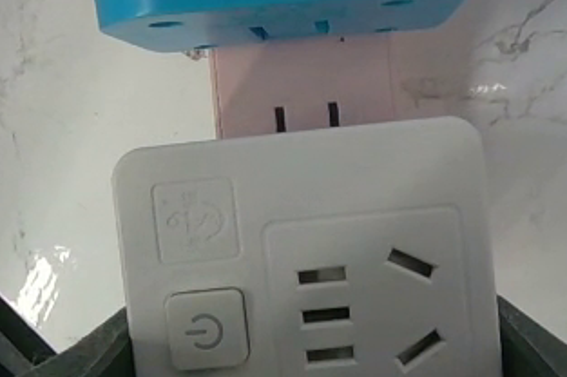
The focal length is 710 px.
[request] If an outpainting tool extended the scene outward past the white plug-in adapter, away from the power button at (205, 319), which border would grow, right or left?
[reply] Right.
[request] If a spotlight sweeping sideways lit the power button at (205, 319) first and then the white plug-in adapter, which way was it moving, right or left?
[reply] Right.
[request] Photographed from the same distance, which would take up fewer pixels in the image, the power button at (205, 319) or the white plug-in adapter?
[reply] The power button.
[request] If you moved each item into the custom-cut foam slot meant for the other, which would drop in easily, the power button at (205, 319) or the white plug-in adapter?
[reply] The power button.
